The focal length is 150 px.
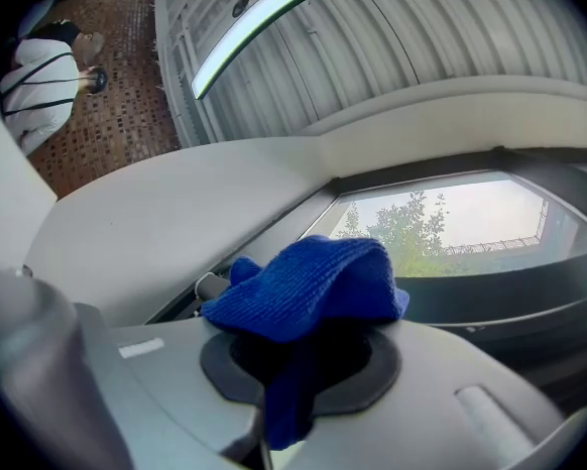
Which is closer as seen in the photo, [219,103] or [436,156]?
[436,156]

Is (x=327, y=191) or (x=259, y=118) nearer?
(x=327, y=191)

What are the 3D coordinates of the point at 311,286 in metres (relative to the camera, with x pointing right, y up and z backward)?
(0.008, -0.023, -0.064)

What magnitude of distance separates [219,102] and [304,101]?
1103mm

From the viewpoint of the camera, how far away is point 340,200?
2.751ft

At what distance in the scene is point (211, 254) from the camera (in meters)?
0.331

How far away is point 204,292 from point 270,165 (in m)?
0.436

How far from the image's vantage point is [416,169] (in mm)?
597

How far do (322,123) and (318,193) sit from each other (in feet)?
1.883

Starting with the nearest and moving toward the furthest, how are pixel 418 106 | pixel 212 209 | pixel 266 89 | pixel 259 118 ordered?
pixel 212 209, pixel 418 106, pixel 266 89, pixel 259 118

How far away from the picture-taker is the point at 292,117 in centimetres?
104.0

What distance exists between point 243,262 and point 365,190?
81.4 cm

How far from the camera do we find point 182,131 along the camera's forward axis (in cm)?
123.6

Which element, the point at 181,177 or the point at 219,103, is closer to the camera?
the point at 181,177

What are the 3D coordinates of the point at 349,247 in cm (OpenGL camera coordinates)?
(2.6, -0.6, -6.7)

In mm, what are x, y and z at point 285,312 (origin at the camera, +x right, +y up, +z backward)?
(-4, -34, -63)

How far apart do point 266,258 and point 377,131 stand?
82.0 centimetres

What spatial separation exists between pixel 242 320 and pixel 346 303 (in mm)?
56

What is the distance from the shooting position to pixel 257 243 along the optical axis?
39.1 cm

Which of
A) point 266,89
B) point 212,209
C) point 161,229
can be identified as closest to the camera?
point 161,229

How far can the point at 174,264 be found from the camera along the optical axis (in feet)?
0.881

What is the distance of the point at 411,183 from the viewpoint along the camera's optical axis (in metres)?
0.609

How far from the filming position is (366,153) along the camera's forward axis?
722mm
